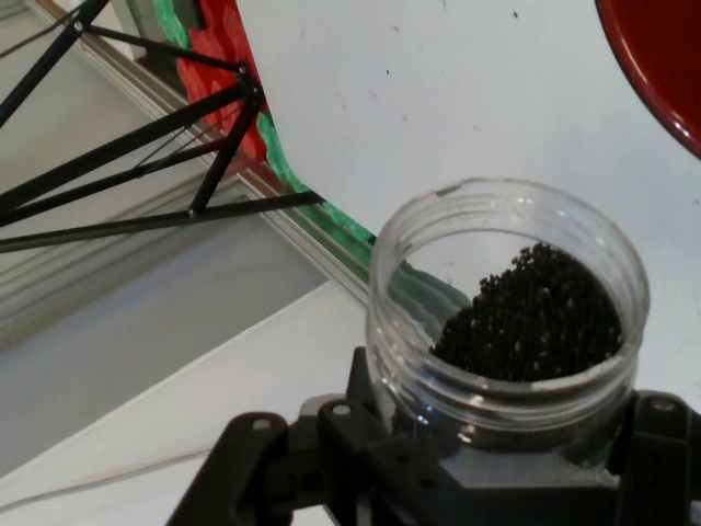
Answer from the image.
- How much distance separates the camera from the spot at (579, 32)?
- About 31.5cm.
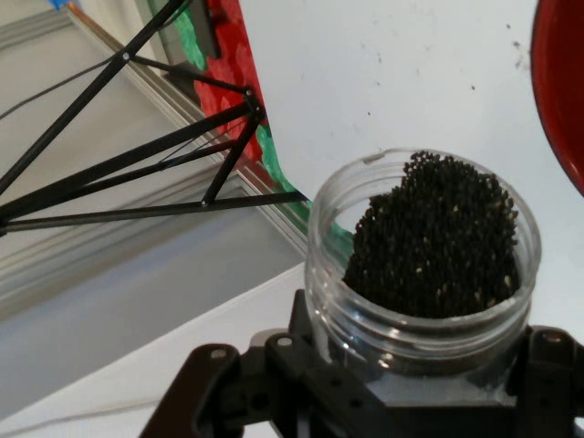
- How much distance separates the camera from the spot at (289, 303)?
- About 87.0cm.
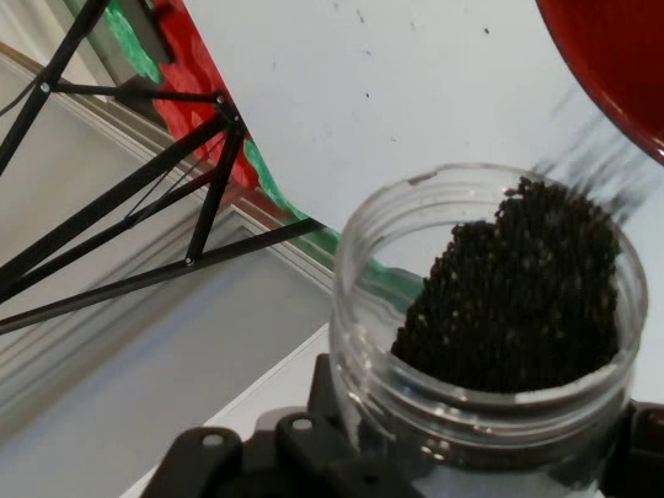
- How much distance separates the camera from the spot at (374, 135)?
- About 53.2cm.
